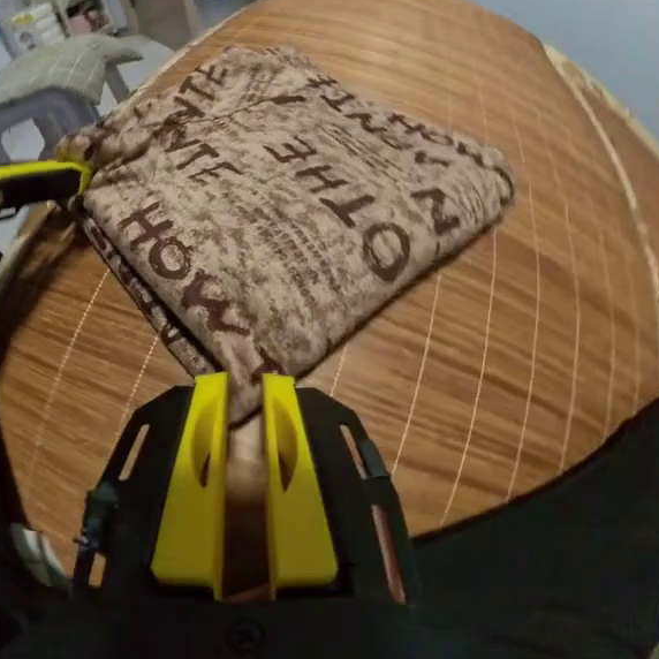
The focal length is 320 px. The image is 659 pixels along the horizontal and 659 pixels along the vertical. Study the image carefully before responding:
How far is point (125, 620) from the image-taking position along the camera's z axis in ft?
0.101

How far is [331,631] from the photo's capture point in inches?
1.51

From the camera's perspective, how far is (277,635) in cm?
3.6

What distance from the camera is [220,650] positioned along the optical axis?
1.24 inches
